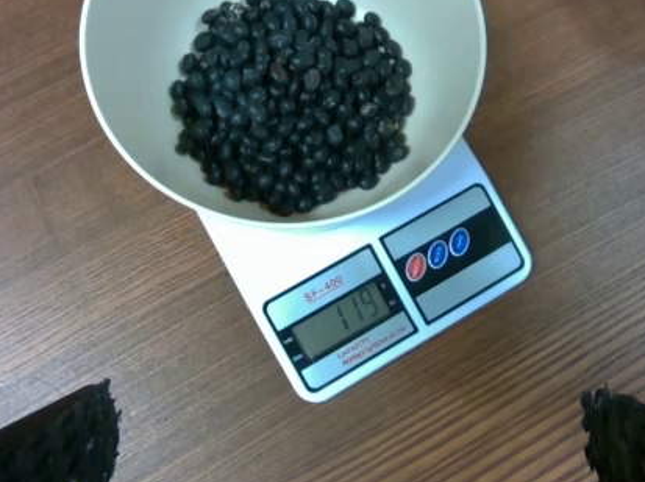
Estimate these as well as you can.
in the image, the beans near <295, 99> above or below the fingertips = above
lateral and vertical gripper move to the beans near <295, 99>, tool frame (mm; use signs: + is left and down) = (34, -22)
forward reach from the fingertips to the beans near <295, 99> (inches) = 7
